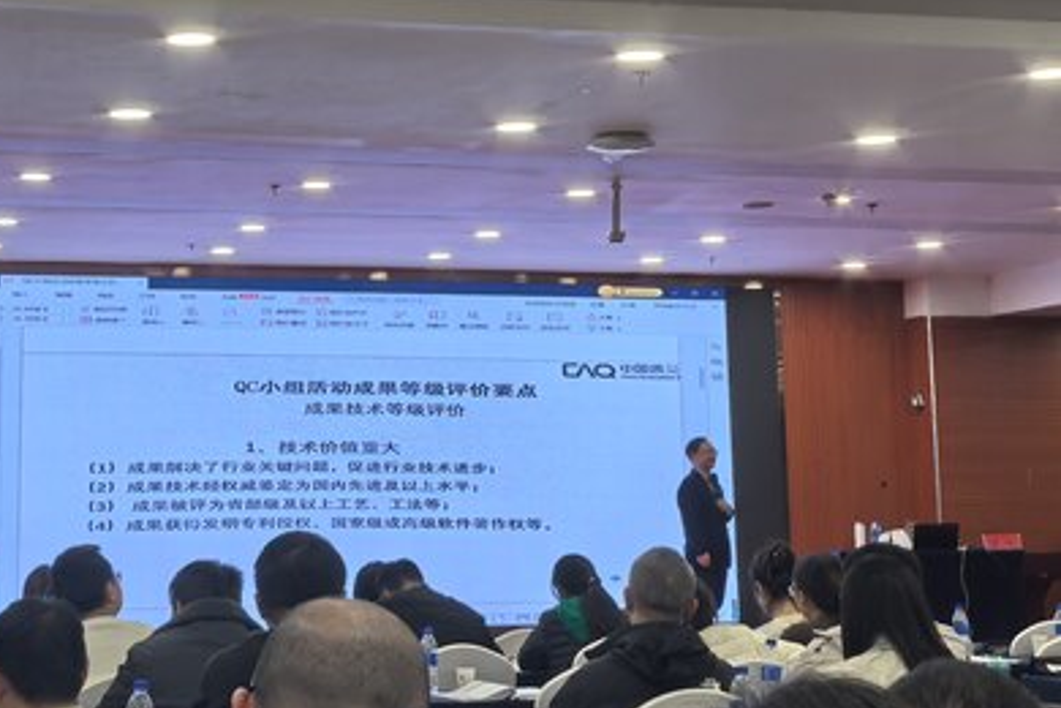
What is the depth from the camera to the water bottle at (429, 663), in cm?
760.0
